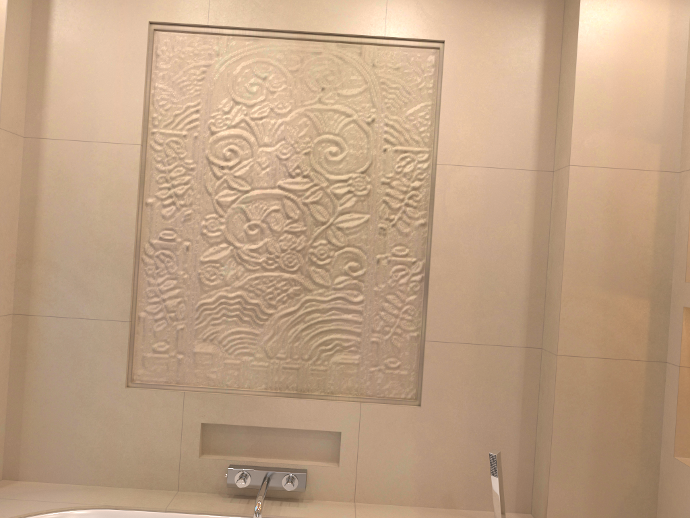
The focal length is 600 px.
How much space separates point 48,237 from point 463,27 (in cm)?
168

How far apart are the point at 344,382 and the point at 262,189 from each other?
76cm

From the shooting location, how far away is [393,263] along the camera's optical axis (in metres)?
2.18

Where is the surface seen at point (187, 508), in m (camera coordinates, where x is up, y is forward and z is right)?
(-0.84, 2.03, -0.53)

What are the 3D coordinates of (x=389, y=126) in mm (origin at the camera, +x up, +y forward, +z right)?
(484, 2185, 161)

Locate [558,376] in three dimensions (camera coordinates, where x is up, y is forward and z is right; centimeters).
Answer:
(-39, 201, 72)

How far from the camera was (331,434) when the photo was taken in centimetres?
220

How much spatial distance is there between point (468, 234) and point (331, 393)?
76 centimetres

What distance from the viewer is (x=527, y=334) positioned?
85.0 inches

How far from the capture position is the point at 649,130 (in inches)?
79.0

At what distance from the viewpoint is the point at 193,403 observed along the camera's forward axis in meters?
2.16

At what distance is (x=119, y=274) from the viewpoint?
2.16 meters

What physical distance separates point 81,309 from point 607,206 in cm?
188

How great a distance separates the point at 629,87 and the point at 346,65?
975 millimetres

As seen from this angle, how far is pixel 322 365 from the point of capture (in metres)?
2.19

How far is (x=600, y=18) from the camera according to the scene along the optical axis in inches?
79.0

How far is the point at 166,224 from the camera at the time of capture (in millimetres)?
2186

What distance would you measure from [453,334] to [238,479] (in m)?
0.91
